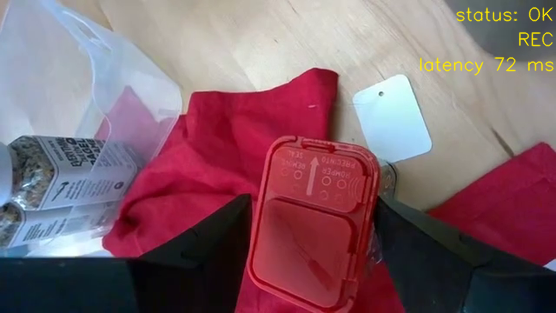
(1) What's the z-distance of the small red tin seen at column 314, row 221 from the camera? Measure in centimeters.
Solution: Around 10.6 cm.
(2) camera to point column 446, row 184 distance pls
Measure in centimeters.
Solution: Around 16.2 cm.
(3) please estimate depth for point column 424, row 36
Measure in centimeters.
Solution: Around 16.9 cm.
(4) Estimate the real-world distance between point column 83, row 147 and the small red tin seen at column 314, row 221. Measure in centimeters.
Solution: Around 21.1 cm.
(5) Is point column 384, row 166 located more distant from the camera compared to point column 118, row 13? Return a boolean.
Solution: False
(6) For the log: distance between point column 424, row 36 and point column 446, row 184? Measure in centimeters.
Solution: Around 8.9 cm.
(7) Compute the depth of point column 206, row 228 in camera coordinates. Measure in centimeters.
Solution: Around 7.5 cm.
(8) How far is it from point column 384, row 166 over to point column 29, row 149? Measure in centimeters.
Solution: Around 23.7 cm.
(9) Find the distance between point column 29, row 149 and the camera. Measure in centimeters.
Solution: Around 19.0 cm.
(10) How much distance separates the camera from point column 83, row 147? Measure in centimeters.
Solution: Around 22.5 cm.
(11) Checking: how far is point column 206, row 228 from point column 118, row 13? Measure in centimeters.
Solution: Around 32.0 cm.
